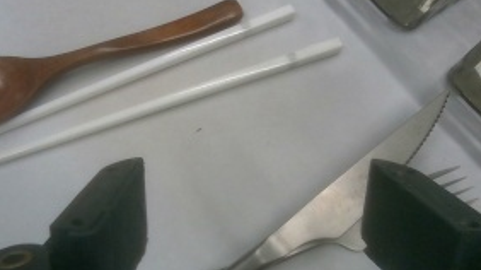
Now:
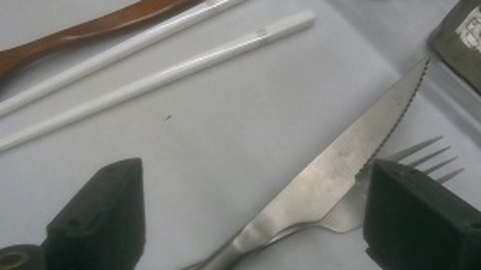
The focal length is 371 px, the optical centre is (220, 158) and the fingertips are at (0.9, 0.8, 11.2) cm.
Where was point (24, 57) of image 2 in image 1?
[69, 63]
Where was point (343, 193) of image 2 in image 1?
[362, 214]
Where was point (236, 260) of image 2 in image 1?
out of view
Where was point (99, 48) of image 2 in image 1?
[138, 60]
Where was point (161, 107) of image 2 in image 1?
[192, 120]
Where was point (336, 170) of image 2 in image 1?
[356, 190]
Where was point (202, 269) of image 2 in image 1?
out of view
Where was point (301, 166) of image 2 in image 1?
[323, 185]
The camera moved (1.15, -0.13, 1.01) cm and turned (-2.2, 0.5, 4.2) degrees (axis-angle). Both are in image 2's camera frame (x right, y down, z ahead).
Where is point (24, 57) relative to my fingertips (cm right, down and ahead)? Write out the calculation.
In image 1: (69, 63)
Lens distortion: small
Without the rotation = (69, 63) rotated by (2.2, -0.5, -4.2) degrees = (56, 59)
Shift in x = 56 − 24 = 32 px
Pixels from centre = 56 − 220 = -164 px
Depth = (focal length × move right − pixels from centre × move ahead) / shift = (371 × 1.15 − (-164) × 1.01) / 32 = (426.65 − (-165.64)) / 32 = 592.29 / 32 = 18.5 cm
Right of the camera = (x − centre x) × depth / focal length = (24 − 220) × 18.5 / 371 = -9.8 cm
Down from the camera = (y − centre y) × depth / focal length = (57 − 158) × 18.5 / 371 = -5.0 cm
From the fingertips = (right, down, depth) − fingertips = (-9.8, -5.0, 18.5) − (0.9, 0.8, 11.2) = (-10.7, -5.8, 7.3) cm
Is that point where the fingertips would close? no
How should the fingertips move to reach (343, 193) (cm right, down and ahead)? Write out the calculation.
In image 1: (362, 214)
Lens distortion: small
Without the rotation = (362, 214) rotated by (2.2, -0.5, -4.2) degrees = (361, 189)
Shift in x = 361 − 343 = 18 px
Pixels from centre = 361 − 220 = 141 px
Depth = (focal length × move right − pixels from centre × move ahead) / shift = (371 × 1.15 − 141 × 1.01) / 18 = (426.65 − 142.41) / 18 = 284.24 / 18 = 15.8 cm
Right of the camera = (x − centre x) × depth / focal length = (343 − 220) × 15.8 / 371 = 5.2 cm
Down from the camera = (y − centre y) × depth / focal length = (193 − 158) × 15.8 / 371 = 1.5 cm
From the fingertips = (right, down, depth) − fingertips = (5.2, 1.5, 15.8) − (0.9, 0.8, 11.2) = (4.3, 0.7, 4.6) cm
Is that point where the fingertips would close? no
